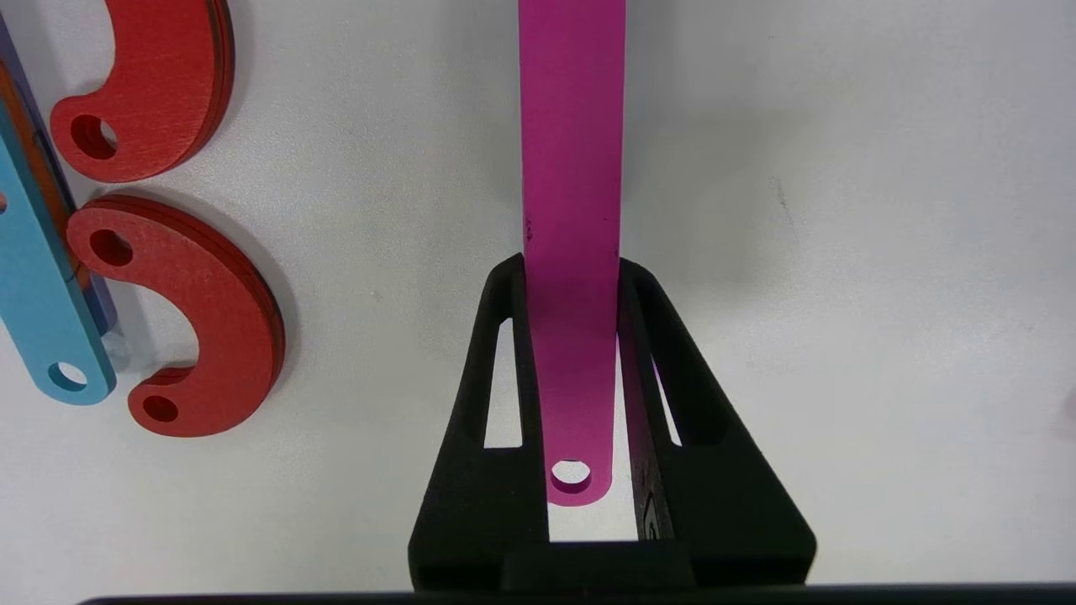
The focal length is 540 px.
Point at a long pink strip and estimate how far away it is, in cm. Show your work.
Position in the image: (572, 126)
Edges: (524, 253), (619, 253)
Span in the image = 619 − 524 = 95 px
Real span ≈ 1.9 cm
Depth = focal length × real span ÷ span in the image = 540 × 1.9 ÷ 95 = 10.8 cm
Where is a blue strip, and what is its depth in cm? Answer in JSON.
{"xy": [38, 277], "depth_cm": 13.1}
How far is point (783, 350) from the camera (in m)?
0.150
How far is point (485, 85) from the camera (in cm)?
12.0
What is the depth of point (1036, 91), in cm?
11.7
